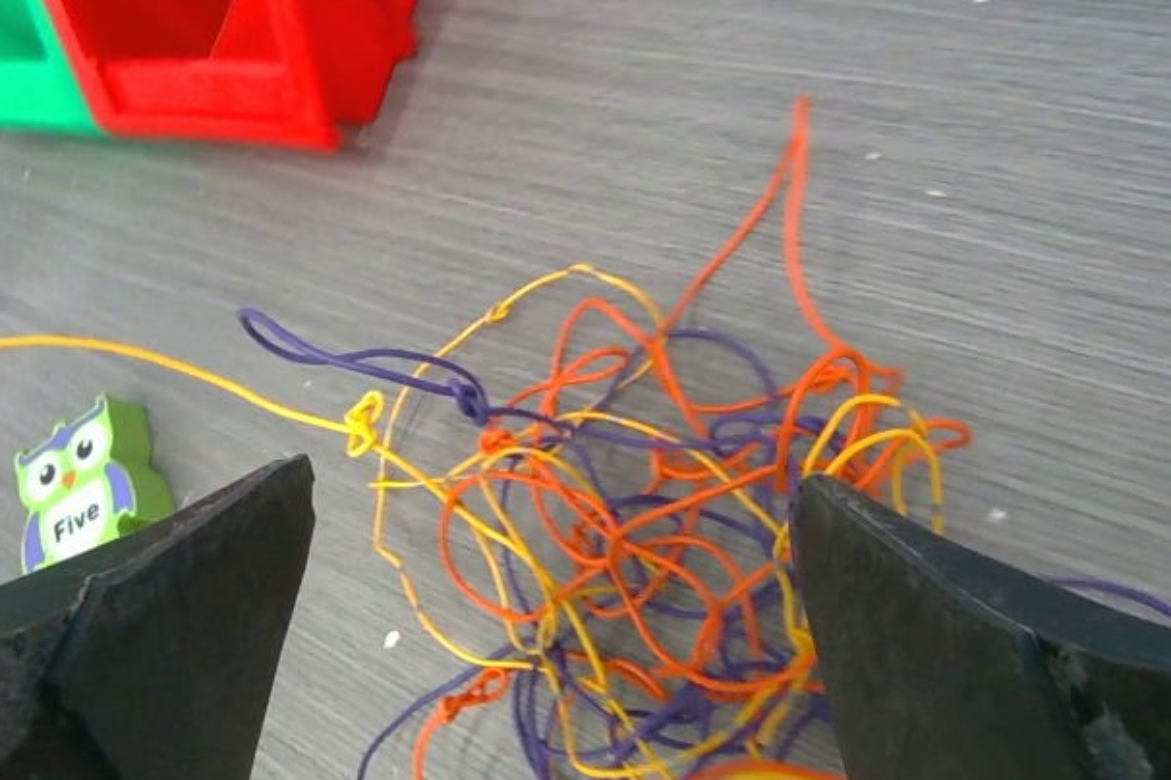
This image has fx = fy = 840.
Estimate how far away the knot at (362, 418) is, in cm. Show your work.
True size ≈ 2.2 cm
Opposite edges: (355, 457), (367, 392)
Size in pixels = √((367 - 355)² + (457 - 392)²) = 66 px
Depth = focal length × true size / size in pixels = 840 × 2.2 / 66 = 28.0 cm
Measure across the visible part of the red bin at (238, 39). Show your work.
True size ≈ 13.3 cm
Opposite edges: (60, 36), (416, 36)
Size in pixels = 416 - 60 = 356 px
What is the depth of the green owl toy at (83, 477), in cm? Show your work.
True size ≈ 5.0 cm
Opposite edges: (22, 501), (150, 451)
Size in pixels = √((150 - 22)² + (501 - 451)²) = 137 px
Depth = focal length × true size / size in pixels = 840 × 5.0 / 137 = 30.7 cm
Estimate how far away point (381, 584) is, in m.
0.262
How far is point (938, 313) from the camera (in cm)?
22.4
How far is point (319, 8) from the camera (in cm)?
27.3
